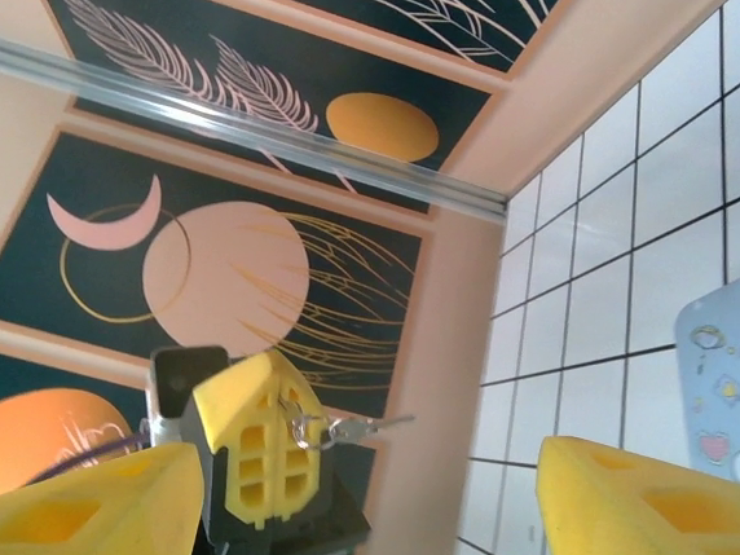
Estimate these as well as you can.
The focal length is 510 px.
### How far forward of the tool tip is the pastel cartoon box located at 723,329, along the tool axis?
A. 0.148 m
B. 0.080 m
A.

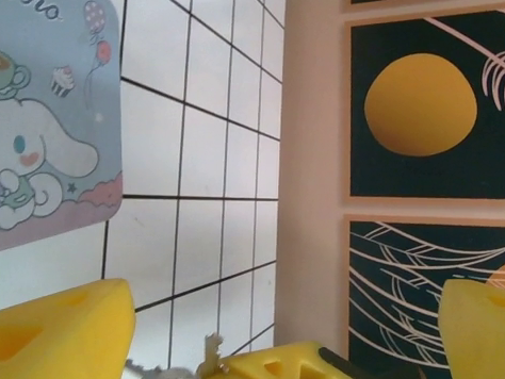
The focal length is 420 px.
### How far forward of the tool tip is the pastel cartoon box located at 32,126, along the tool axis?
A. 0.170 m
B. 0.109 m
B.

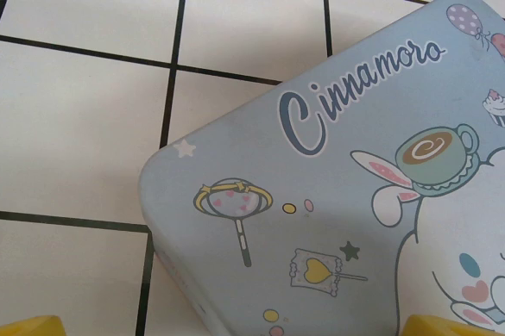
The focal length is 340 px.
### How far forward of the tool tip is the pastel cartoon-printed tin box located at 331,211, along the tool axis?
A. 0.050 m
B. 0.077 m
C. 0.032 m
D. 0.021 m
D.

